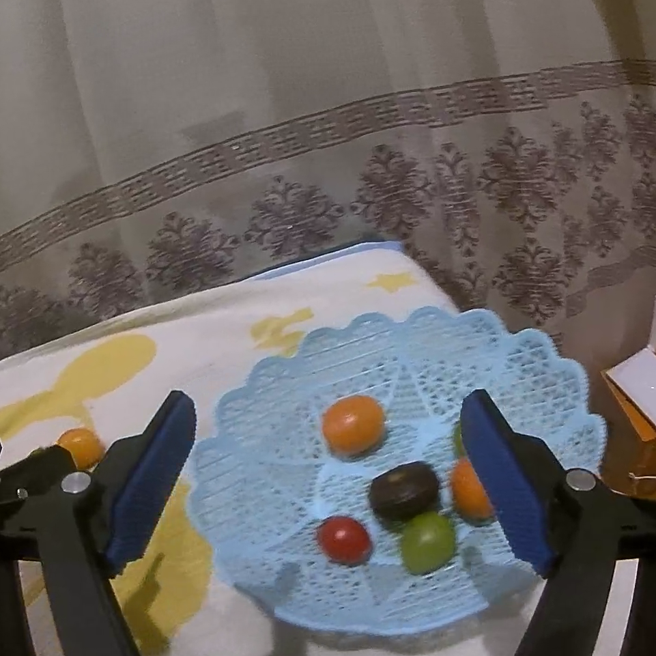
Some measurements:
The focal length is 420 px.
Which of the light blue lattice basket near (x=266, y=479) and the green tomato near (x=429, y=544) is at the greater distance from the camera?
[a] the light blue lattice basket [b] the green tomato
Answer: a
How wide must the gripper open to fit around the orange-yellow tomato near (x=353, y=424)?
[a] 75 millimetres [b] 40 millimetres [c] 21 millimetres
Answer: b
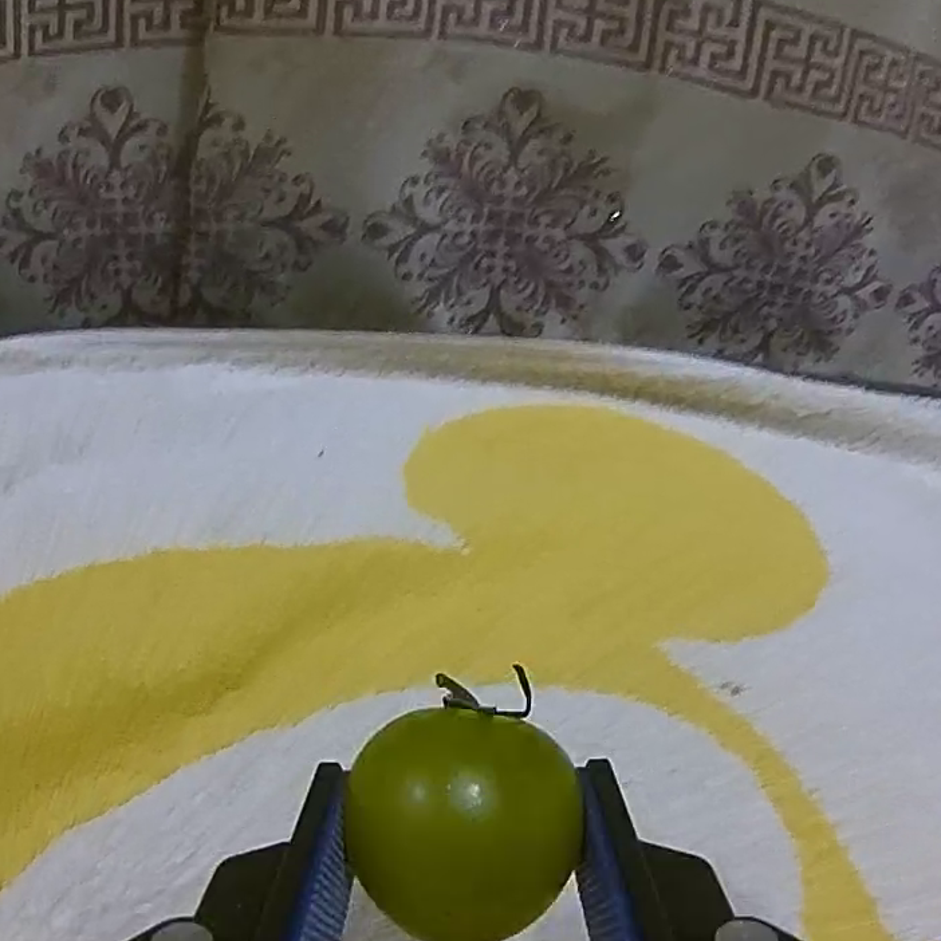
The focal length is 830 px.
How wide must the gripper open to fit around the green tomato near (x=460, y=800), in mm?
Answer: 34 millimetres.
